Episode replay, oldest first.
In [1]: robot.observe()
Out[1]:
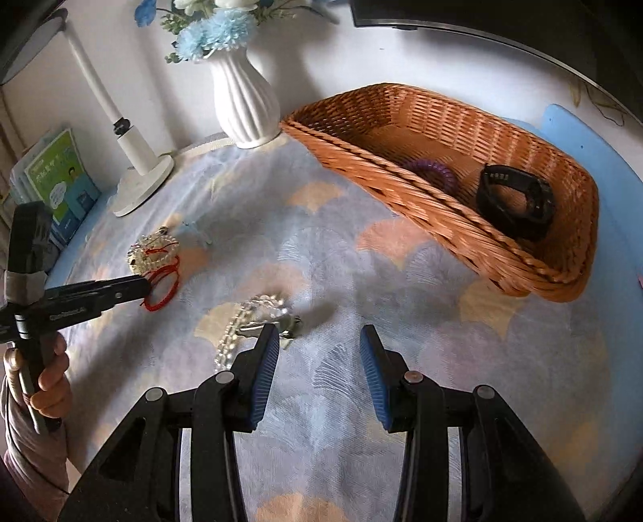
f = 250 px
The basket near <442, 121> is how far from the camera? 9.1 in
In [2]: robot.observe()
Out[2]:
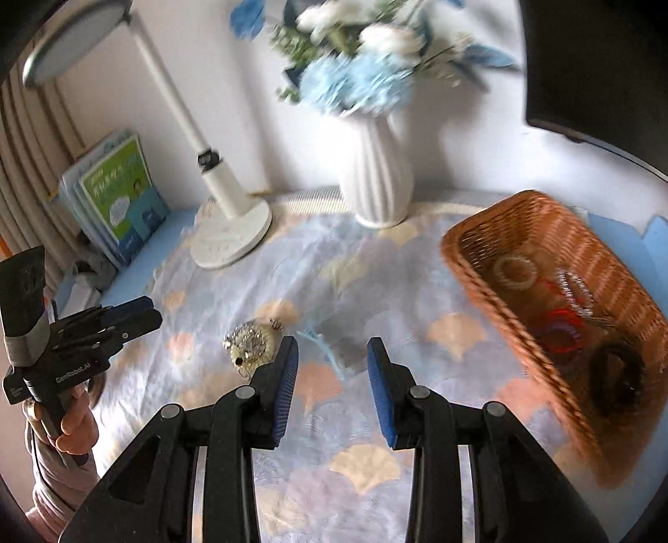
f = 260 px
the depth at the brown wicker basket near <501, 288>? 8.4 in
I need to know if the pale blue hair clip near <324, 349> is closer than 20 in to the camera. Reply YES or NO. YES
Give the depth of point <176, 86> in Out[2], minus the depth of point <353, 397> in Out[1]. 6.8 in
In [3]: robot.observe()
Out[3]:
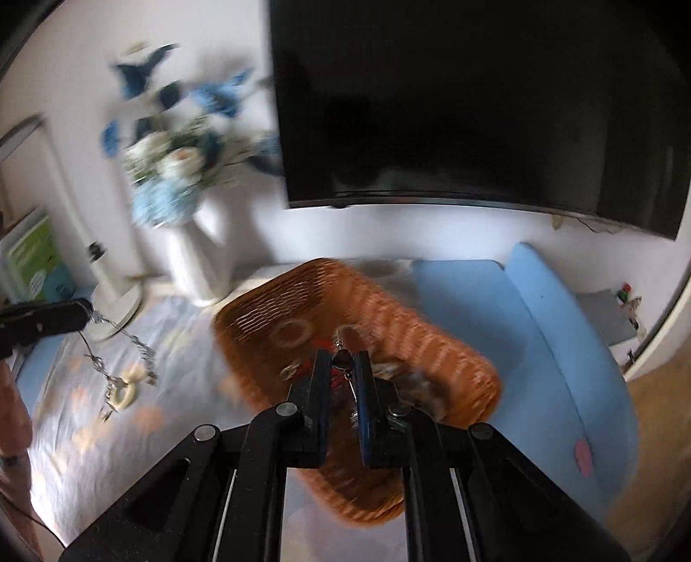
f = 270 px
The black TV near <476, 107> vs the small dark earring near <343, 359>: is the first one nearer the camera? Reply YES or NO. NO
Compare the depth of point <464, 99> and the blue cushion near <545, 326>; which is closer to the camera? point <464, 99>
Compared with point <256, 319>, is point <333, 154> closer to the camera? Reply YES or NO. YES
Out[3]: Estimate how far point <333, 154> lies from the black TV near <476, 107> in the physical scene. 6.6 in
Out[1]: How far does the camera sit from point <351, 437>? 4.5 in
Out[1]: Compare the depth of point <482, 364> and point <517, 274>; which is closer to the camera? point <517, 274>
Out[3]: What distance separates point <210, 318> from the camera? 15.0 in
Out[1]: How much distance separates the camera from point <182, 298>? 7.8 in
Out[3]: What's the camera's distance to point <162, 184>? 10.2 in
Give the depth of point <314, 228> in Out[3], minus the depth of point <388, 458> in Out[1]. 13.0 in
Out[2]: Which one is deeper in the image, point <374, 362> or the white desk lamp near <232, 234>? the white desk lamp near <232, 234>
